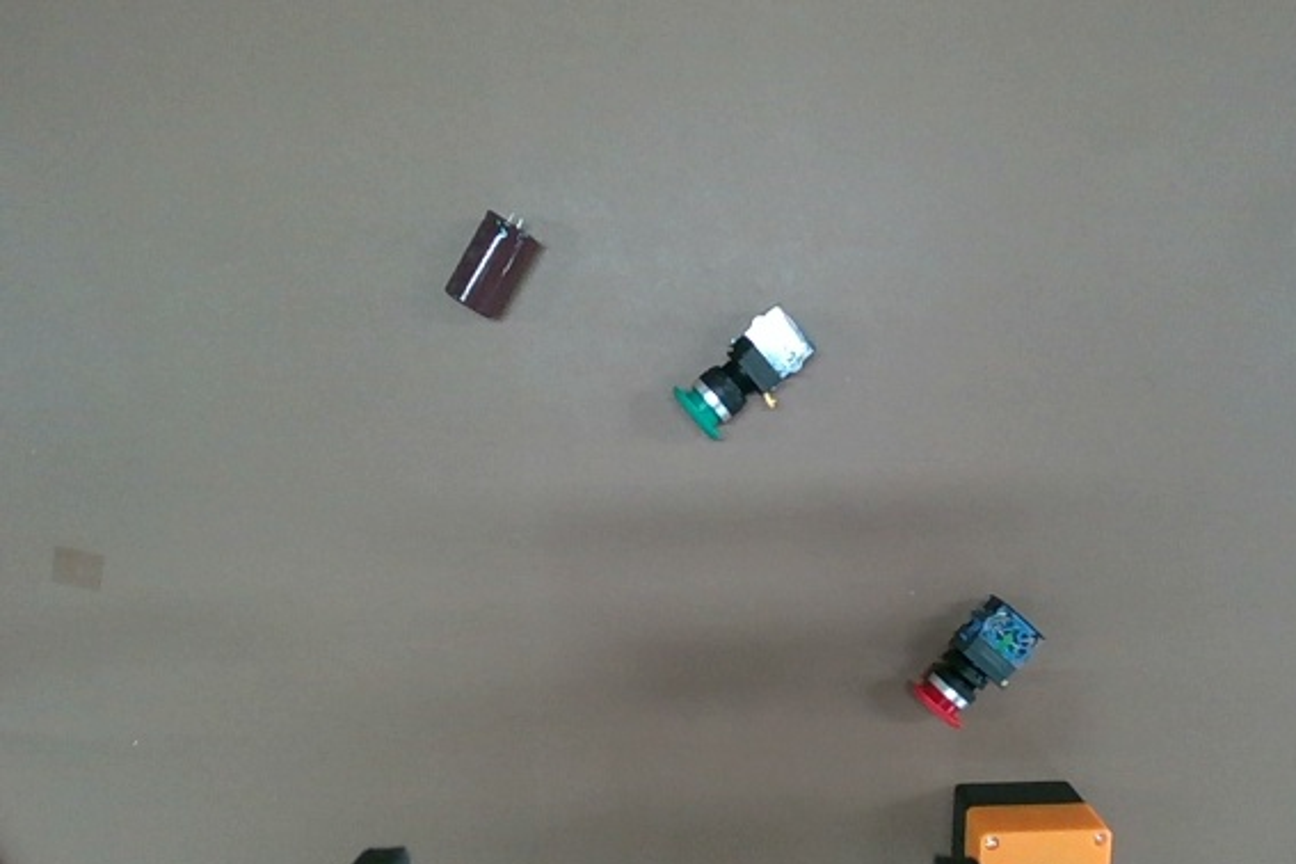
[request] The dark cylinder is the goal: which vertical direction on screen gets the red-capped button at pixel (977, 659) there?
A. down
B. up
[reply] B
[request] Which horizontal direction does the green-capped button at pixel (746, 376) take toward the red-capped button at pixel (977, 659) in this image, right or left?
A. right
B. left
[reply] A
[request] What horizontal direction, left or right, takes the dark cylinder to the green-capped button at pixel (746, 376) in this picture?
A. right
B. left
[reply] A
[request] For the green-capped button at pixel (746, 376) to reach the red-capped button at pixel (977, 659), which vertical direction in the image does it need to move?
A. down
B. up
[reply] A
